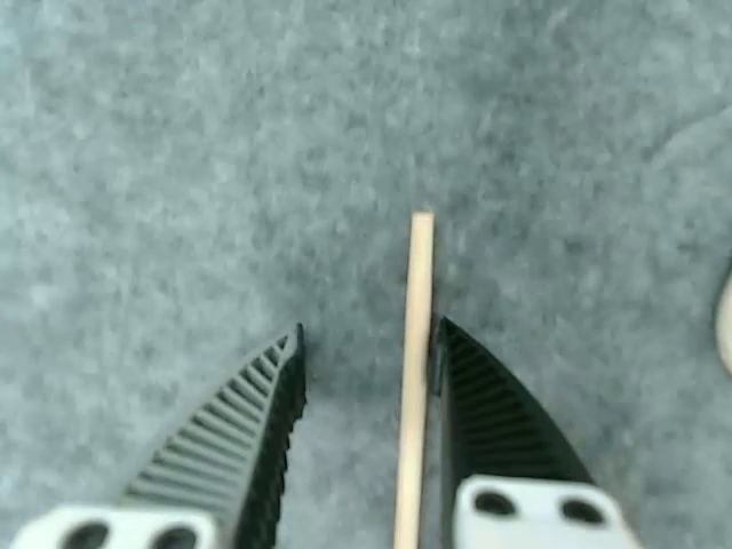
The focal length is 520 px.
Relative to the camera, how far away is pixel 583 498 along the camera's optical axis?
7.5 cm

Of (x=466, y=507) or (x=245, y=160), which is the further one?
(x=245, y=160)

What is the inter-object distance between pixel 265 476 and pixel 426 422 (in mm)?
50

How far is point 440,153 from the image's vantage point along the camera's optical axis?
0.119 meters

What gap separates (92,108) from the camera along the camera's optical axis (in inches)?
4.41

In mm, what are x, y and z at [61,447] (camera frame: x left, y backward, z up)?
(71, -121, -40)

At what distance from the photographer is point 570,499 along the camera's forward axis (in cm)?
7.5

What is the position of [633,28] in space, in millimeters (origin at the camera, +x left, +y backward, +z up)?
(-60, -117, 56)

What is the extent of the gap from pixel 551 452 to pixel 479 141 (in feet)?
0.226

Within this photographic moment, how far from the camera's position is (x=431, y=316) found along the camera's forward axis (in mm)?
124

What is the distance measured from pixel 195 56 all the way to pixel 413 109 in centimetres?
4.9

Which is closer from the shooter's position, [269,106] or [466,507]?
[466,507]

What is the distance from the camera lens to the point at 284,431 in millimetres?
105

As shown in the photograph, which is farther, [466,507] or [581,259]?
[581,259]

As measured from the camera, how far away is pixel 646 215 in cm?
12.3

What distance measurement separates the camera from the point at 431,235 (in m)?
0.120

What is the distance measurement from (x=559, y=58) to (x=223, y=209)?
83 millimetres

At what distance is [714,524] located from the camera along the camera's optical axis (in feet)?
0.449

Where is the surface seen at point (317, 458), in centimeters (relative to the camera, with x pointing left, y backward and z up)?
(1.2, -12.8, -4.5)

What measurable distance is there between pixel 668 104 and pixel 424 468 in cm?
10.5

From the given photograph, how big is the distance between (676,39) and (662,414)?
0.090 metres
